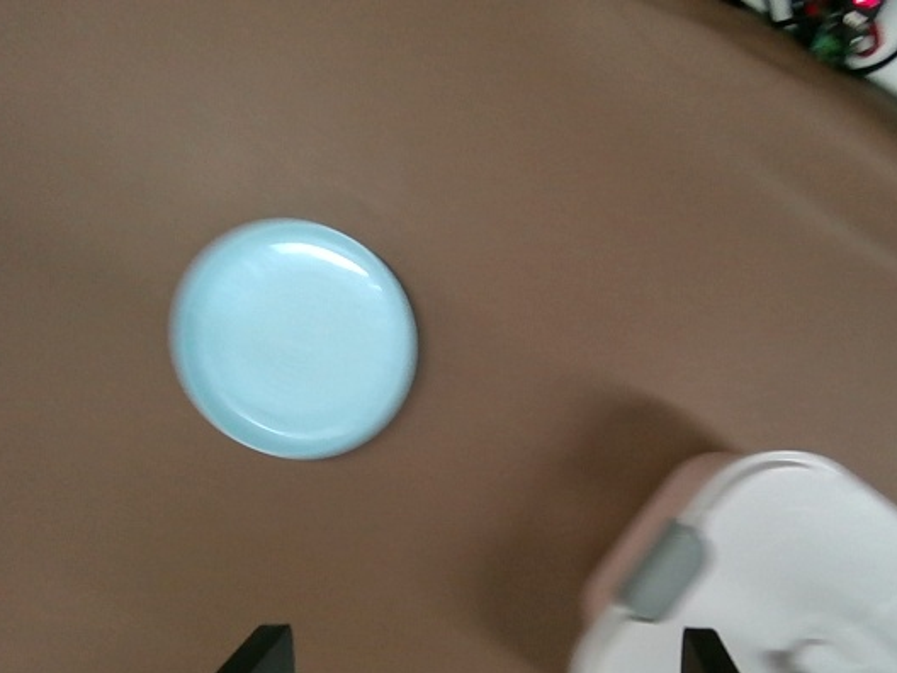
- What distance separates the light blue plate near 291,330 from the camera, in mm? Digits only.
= 526
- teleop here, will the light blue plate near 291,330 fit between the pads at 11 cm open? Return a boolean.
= false
